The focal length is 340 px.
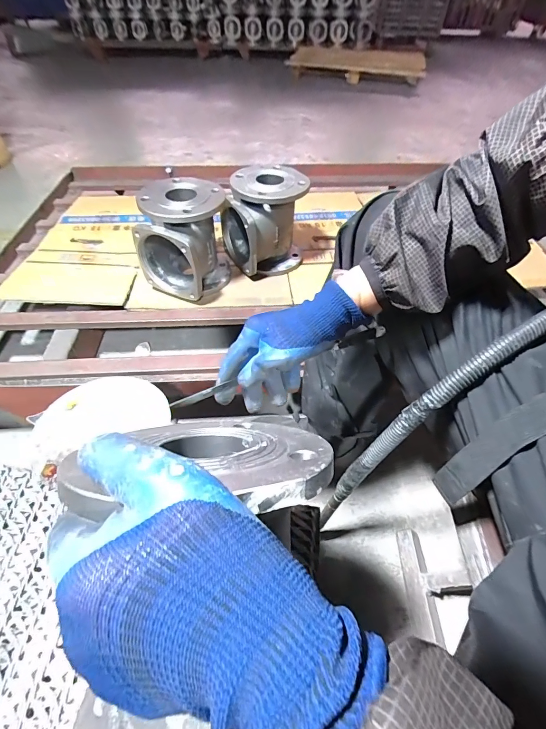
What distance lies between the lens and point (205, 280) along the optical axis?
0.835 m

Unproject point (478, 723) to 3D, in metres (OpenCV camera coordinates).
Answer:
(0.064, 0.112, 0.108)

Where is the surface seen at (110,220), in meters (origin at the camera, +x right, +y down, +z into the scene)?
(-0.482, -0.425, 1.020)

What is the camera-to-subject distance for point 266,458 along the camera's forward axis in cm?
21.8

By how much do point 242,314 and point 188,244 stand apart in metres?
0.191

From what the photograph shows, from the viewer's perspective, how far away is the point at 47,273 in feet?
2.651

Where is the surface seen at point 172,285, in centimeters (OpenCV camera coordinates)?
(-23.1, -18.1, 79.3)

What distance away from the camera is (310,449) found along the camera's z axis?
24.0cm

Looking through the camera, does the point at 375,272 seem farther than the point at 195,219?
No

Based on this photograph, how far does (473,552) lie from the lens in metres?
0.370

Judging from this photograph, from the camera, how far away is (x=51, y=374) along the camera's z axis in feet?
2.139

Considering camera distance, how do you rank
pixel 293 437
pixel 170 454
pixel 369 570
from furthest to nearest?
pixel 369 570 → pixel 293 437 → pixel 170 454

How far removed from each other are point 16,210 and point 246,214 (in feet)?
3.465

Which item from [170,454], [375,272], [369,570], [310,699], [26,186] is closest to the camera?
[310,699]

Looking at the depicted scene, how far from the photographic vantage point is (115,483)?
0.501 feet

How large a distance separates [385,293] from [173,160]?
1932 mm

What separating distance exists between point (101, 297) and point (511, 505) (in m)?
0.833

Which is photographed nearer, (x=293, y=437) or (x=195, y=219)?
(x=293, y=437)

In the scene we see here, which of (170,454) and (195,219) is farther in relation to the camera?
(195,219)

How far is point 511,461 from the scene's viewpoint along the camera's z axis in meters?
0.300

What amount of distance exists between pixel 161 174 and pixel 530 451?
4.514 ft

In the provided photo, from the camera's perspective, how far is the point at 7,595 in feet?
1.174

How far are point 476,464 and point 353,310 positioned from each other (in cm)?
18.2
